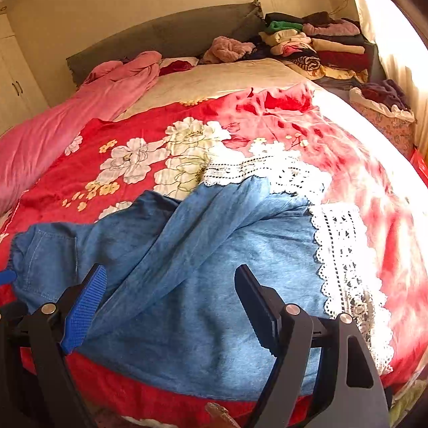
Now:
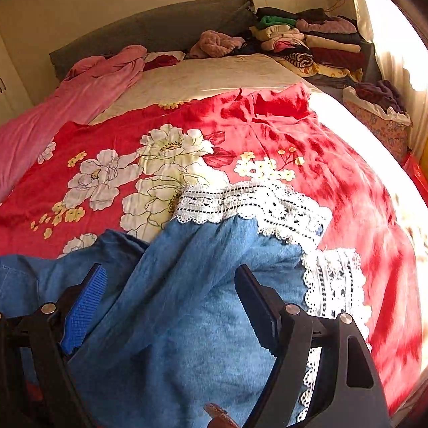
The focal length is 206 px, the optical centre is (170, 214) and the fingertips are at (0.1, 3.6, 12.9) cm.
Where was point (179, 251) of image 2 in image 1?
[208, 202]
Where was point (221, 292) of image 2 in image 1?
[245, 232]
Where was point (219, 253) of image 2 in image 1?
[242, 199]
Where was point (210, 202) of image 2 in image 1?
[231, 171]
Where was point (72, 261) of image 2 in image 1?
[110, 221]
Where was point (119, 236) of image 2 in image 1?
[156, 195]
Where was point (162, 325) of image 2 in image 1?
[196, 259]
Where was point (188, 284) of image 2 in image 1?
[218, 223]
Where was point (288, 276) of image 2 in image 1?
[299, 220]
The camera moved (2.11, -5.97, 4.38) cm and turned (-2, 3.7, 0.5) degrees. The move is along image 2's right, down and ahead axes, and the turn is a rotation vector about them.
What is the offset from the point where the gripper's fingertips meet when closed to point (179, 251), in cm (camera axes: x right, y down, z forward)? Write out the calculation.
In image 1: (208, 202)
Lens distortion: small
Corrected for the turn = (208, 202) rotated by (2, -3.7, -0.5) degrees = (194, 195)
Shift in y = 195 - 251 = -56 px
Pixels from centre = 195 - 214 = -19 px
Depth = (focal length × move down - pixels from centre × move ahead) / shift = (206 × (-5.97) - (-19) × 4.38) / (-56) = (-1229.82 - (-83.22)) / (-56) = -1146.6 / (-56) = 20.5 cm
Right of the camera = (x - centre x) × depth / focal length = (179 - 170) × 20.5 / 206 = 0.9 cm
Down from the camera = (y - centre y) × depth / focal length = (251 - 214) × 20.5 / 206 = 3.7 cm
Offset = (right, down, depth) - fingertips = (0.9, 3.7, 20.5) - (0.1, 3.6, 12.9) = (0.8, 0.1, 7.6) cm
Would the fingertips close on that exact spot? no
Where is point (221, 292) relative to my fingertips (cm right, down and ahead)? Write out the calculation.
In image 1: (245, 232)
Lens distortion: too large to triangulate
Estimated depth ≈ 17.6 cm
Right of the camera ≈ 4.8 cm
Down from the camera ≈ 7.2 cm
Offset = (right, down, depth) - fingertips = (4.8, 7.2, 17.6) - (0.1, 3.6, 12.9) = (4.7, 3.6, 4.7) cm
Would the fingertips close on that exact spot? no
